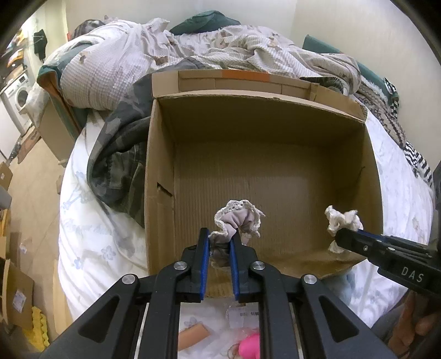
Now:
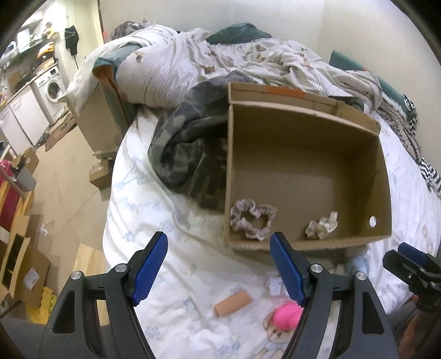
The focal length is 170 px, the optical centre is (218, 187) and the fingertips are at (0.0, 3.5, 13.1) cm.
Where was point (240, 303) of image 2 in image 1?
[196, 336]
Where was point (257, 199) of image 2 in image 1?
[208, 215]
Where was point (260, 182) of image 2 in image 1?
[212, 193]
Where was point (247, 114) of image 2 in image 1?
[182, 107]
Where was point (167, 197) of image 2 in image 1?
[106, 219]
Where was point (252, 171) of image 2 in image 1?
[201, 179]
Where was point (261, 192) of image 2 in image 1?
[213, 205]
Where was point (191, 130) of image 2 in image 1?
[127, 135]
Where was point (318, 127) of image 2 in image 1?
[286, 115]
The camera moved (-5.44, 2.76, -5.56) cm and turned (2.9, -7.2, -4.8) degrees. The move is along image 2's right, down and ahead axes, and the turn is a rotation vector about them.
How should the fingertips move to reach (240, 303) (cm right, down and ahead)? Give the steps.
In image 1: (196, 336)
Lens distortion: too large to triangulate
Estimated depth ≈ 19.3 cm
Right of the camera ≈ 2.9 cm
Down from the camera ≈ 15.8 cm
From the fingertips = (right, down, depth) − fingertips = (2.9, 15.8, 19.3) − (0.0, 3.5, 13.1) = (2.9, 12.3, 6.2) cm
Between the fingers? no
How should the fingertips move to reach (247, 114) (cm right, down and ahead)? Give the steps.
In image 1: (182, 107)
Lens distortion: too large to triangulate
Estimated depth ≈ 22.8 cm
Right of the camera ≈ 4.2 cm
Down from the camera ≈ -10.6 cm
From the fingertips = (right, down, depth) − fingertips = (4.2, -10.6, 22.8) − (0.0, 3.5, 13.1) = (4.2, -14.1, 9.7) cm
Between the fingers? no
